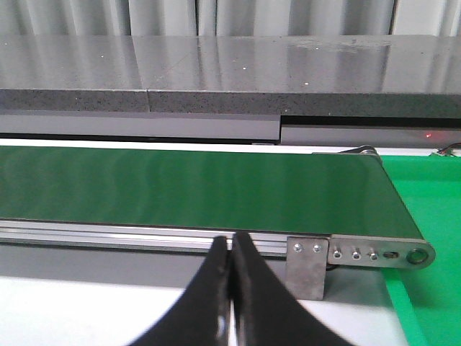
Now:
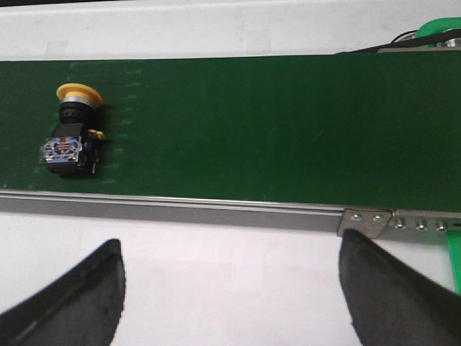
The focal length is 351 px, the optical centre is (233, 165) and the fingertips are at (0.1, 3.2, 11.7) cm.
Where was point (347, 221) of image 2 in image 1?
[290, 254]
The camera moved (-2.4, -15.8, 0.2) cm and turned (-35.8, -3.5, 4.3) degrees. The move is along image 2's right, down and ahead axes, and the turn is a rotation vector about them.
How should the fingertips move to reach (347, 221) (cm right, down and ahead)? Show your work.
Match in image 1: (290, 254)
Lens distortion: small
Corrected for the turn = (290, 254) rotated by (35.8, 3.5, -4.3) degrees = (314, 20)
Disparity in y = 20 − 221 = -201 px
Pixels from centre = 20 − 165 = -145 px
Depth = (focal length × move down − pixels from centre × move ahead) / disparity = (351 × (-15.8) − (-145) × 0.2) / (-201) = (-5545.8 − (-29)) / (-201) = -5516.8 / (-201) = 27.4 cm
Right of the camera = (x − centre x) × depth / focal length = (347 − 233) × 27.4 / 351 = 8.9 cm
Down from the camera = (y − centre y) × depth / focal length = (221 − 165) × 27.4 / 351 = 4.4 cm
Offset = (right, down, depth) − fingertips = (8.9, 4.4, 27.4) − (0.1, 3.2, 11.7) = (8.8, 1.2, 15.7) cm
Would the fingertips close on that exact spot? no
